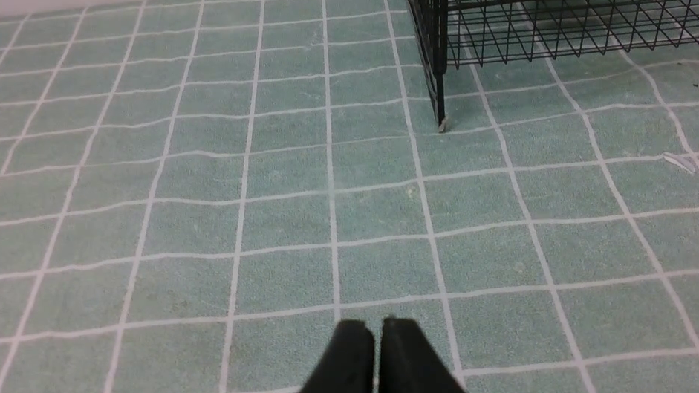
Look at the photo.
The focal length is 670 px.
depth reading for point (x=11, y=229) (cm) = 34.6
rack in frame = Yes
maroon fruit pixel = Can't see any maroon fruit
